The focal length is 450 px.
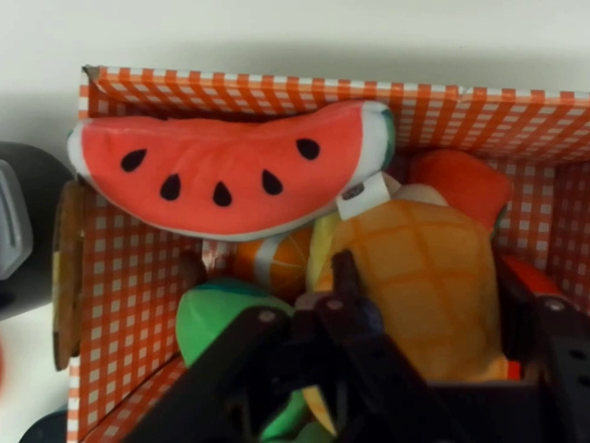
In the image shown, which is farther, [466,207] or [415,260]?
[466,207]

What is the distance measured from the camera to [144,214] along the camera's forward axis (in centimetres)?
20.0

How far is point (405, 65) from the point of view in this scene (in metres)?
0.262

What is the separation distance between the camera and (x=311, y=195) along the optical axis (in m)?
0.185

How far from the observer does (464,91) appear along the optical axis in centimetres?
16.8

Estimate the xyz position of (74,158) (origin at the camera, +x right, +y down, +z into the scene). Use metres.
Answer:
(-0.090, -0.026, 0.194)

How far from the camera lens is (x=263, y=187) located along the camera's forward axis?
0.620 ft

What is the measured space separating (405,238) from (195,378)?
89mm

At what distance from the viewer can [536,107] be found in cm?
16.7

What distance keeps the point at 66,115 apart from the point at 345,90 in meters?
0.216

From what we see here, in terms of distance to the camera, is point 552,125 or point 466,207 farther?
point 466,207

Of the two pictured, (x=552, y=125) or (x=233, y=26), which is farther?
(x=233, y=26)

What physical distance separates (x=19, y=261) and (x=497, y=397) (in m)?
0.234

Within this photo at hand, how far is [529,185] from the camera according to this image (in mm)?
257

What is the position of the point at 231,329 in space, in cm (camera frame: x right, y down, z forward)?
(-1.6, 2.7, 11.4)

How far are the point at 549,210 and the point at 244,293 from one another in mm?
184

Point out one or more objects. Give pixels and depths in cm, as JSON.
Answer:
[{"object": "pineapple toy", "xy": [427, 264], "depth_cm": 14.9}]

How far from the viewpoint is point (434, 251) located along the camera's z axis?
0.151 metres
